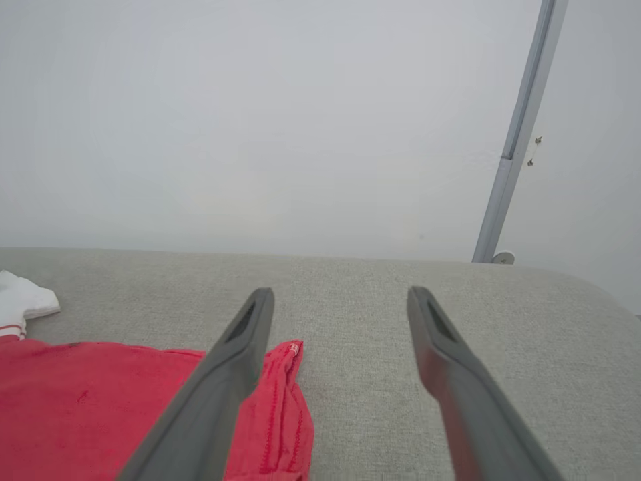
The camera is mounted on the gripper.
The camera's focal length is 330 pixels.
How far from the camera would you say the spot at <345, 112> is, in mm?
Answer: 497 millimeters
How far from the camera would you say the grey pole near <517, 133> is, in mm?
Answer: 506 millimeters
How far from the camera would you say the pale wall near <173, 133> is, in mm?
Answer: 519 millimeters
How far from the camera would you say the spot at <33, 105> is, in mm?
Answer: 503 millimeters
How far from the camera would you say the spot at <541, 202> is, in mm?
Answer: 564 millimeters
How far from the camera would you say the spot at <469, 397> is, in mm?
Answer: 66 millimeters
